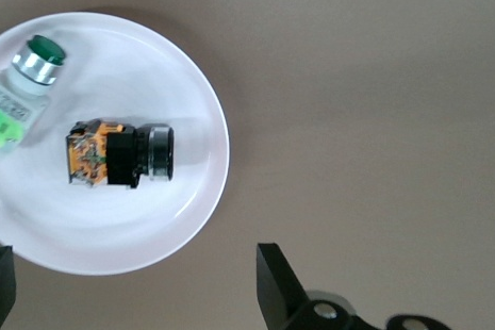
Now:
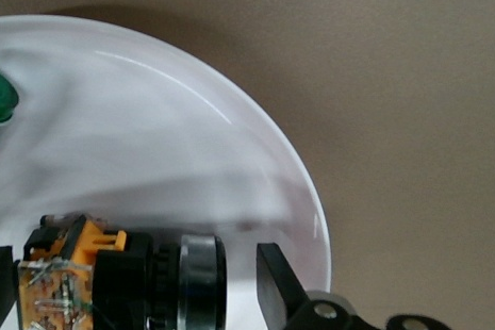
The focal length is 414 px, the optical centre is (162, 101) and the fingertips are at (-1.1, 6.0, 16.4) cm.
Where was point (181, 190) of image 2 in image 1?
[151, 103]
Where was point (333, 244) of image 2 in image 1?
[235, 136]
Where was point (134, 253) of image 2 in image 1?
[127, 132]
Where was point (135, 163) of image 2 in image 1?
[126, 90]
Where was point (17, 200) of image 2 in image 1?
[63, 113]
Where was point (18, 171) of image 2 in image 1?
[64, 96]
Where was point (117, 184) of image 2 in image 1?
[117, 101]
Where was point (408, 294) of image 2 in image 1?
[280, 162]
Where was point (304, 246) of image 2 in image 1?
[215, 133]
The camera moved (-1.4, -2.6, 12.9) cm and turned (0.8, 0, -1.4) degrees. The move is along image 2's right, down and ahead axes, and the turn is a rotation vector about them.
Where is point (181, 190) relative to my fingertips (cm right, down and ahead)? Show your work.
In image 1: (151, 103)
Lens distortion: small
With the camera's turn undone = (151, 103) rotated by (-0.8, 0, 1.4) degrees = (151, 109)
Disparity in y = 109 - 190 = -81 px
Pixels from centre = 109 - 101 = 8 px
Depth = (focal length * move down - pixels from centre * move ahead) / disparity = (414 * (-2.6) - 8 * 12.9) / (-81) = (-1076.4 - 103.2) / (-81) = -1179.6 / (-81) = 14.6 cm
Right of the camera = (x - centre x) * depth / focal length = (181 - 162) * 14.6 / 414 = 0.7 cm
Down from the camera = (y - centre y) * depth / focal length = (190 - 101) * 14.6 / 414 = 3.1 cm
Offset = (right, down, depth) - fingertips = (0.7, 3.1, 14.6) - (-1.1, 6.0, 16.4) = (1.8, -2.9, -1.8) cm
Would the fingertips close on that exact spot? no
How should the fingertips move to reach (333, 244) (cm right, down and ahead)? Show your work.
In image 1: (235, 136)
Lens distortion: small
With the camera's turn undone = (235, 136) rotated by (-0.8, 0, 1.4) degrees = (234, 144)
Disparity in y = 144 - 244 = -100 px
Pixels from centre = 144 - 101 = 43 px
Depth = (focal length * move down - pixels from centre * move ahead) / disparity = (414 * (-2.6) - 43 * 12.9) / (-100) = (-1076.4 - 554.7) / (-100) = -1631.1 / (-100) = 16.3 cm
Right of the camera = (x - centre x) * depth / focal length = (333 - 162) * 16.3 / 414 = 6.7 cm
Down from the camera = (y - centre y) * depth / focal length = (244 - 101) * 16.3 / 414 = 5.6 cm
Offset = (right, down, depth) - fingertips = (6.7, 5.6, 16.3) - (-1.1, 6.0, 16.4) = (7.8, -0.4, -0.1) cm
Would the fingertips close on that exact spot? no
